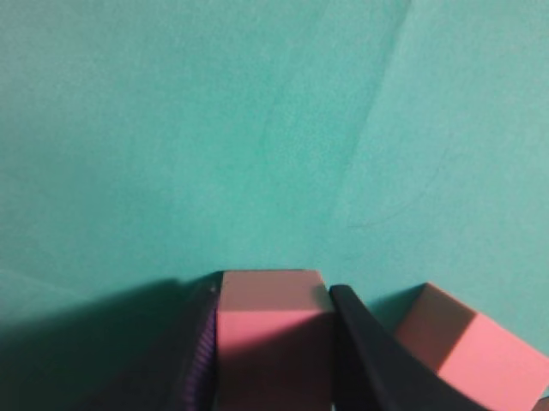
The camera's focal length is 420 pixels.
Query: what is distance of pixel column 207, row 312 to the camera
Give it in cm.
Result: 9.8 centimeters
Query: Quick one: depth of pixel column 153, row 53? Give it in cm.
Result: 13.0 centimeters
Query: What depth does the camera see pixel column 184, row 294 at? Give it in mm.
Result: 137 millimeters
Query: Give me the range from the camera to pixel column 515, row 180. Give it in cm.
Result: 14.3 centimeters
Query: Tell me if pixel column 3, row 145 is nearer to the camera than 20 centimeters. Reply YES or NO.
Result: YES
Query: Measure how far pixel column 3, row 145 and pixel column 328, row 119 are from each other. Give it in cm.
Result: 10.1 centimeters
